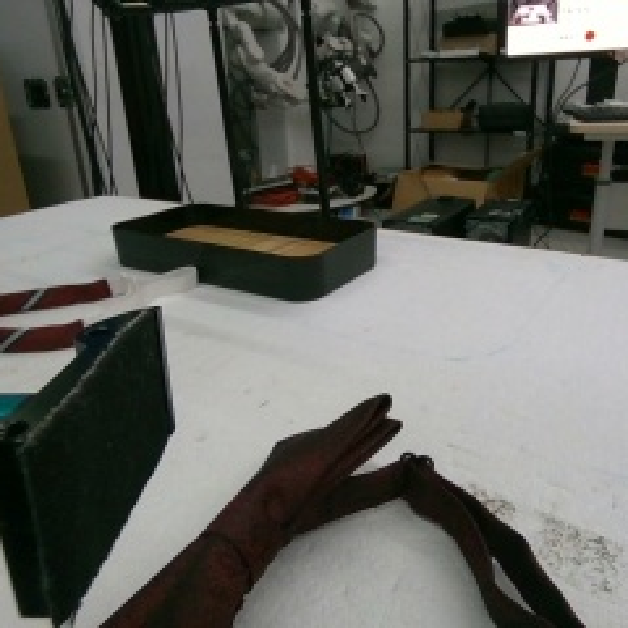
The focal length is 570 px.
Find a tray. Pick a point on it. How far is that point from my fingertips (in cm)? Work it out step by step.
Where the fingertips would meet: pixel (390, 346), depth ≈ 11.2 cm
Tray: pixel (281, 257), depth ≈ 35.6 cm
Ahead = object depth - fingertip depth = 35.6 - 11.2 = 24.4 cm
Right of the fingertips ≈ -4.9 cm
Down from the fingertips ≈ -4.1 cm
Straight-line distance = √(ahead² + right² + down²) = √(24.4² + (-4.9)² + (-4.1)²) = 25.2 cm
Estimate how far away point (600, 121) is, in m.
1.338
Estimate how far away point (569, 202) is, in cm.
277.4
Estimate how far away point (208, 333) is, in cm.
32.4
